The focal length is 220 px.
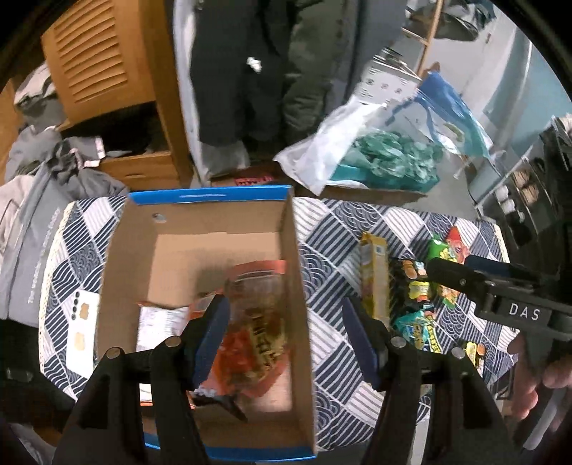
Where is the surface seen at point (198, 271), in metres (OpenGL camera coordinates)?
(-0.130, -0.046, -0.312)

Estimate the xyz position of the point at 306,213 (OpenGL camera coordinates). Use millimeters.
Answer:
(37, 47, -363)

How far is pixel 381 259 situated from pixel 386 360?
0.882 feet

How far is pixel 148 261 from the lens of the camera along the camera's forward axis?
29.7 centimetres

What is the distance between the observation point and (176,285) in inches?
11.73

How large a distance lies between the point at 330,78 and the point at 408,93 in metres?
0.375

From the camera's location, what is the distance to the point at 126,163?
1.996 ft

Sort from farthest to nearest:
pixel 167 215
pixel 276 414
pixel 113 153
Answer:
pixel 113 153 → pixel 167 215 → pixel 276 414

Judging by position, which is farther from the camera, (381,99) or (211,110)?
(381,99)

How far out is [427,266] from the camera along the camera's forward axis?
13.5 centimetres

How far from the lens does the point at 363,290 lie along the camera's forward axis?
312 mm

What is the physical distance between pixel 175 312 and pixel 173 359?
0.659 feet

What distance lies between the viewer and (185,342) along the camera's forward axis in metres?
0.074

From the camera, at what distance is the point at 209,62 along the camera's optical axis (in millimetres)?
314

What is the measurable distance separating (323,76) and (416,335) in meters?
0.488

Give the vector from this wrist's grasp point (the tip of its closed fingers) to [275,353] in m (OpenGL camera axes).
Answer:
(-0.011, -0.102, -0.113)

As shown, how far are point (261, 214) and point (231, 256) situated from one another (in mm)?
81

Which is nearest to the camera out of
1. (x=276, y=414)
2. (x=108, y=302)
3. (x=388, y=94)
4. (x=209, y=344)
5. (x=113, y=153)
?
(x=209, y=344)

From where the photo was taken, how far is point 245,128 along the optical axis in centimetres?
46.7

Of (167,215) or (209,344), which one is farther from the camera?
(167,215)

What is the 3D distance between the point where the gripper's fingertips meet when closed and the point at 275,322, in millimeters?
152

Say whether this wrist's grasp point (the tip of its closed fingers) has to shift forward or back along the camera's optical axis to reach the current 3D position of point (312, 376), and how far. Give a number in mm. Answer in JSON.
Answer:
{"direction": "forward", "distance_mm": 37}

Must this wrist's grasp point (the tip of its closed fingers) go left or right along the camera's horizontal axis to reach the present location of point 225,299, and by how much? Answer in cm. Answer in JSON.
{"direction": "left", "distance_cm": 3.1}

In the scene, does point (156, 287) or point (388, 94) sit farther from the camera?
point (388, 94)

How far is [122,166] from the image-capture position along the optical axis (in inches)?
24.21

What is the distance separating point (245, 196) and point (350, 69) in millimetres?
365

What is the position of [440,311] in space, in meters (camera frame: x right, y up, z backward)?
(0.299, -0.134, -0.326)
